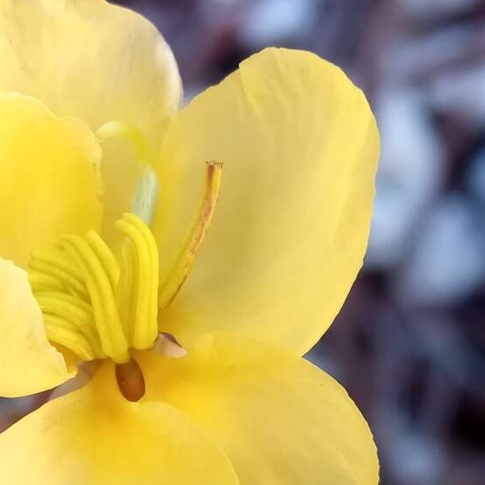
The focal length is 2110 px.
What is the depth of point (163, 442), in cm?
10.6
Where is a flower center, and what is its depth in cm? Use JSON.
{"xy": [113, 285], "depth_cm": 10.8}
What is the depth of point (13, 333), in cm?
10.0
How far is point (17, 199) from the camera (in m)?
0.108
